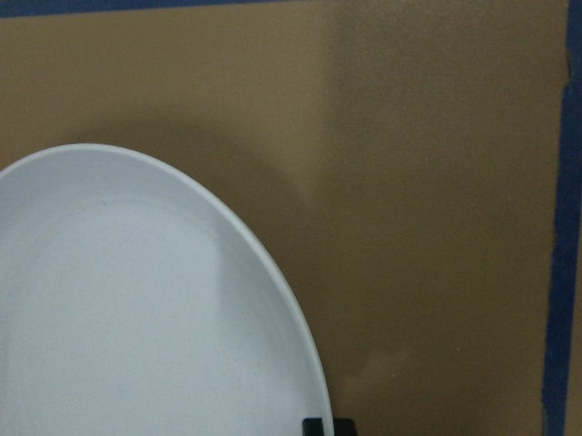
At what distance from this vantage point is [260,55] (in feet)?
0.647

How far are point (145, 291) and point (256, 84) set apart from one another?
110mm

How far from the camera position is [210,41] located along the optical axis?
0.202 metres

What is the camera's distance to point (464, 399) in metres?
0.183

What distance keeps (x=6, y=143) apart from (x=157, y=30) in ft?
0.344

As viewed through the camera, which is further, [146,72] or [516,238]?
[146,72]

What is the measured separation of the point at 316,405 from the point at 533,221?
0.387 ft

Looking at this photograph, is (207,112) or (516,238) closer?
(516,238)

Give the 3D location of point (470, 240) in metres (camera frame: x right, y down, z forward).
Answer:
(0.077, 0.010, 0.181)

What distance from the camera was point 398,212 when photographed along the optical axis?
0.610 feet

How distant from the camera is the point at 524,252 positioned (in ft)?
0.582

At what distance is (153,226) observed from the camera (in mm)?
192

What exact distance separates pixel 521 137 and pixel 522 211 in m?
0.031

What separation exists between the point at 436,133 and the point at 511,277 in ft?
0.228

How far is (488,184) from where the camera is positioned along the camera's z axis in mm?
179

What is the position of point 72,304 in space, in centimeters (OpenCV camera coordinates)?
(-10.9, 4.4, 20.9)

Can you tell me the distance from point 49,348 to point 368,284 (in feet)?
0.541

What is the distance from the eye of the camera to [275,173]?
19.6 centimetres

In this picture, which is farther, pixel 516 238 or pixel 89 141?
pixel 89 141

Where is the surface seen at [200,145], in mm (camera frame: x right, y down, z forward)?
(-44, -34, 203)

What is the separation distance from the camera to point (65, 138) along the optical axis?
0.220 meters
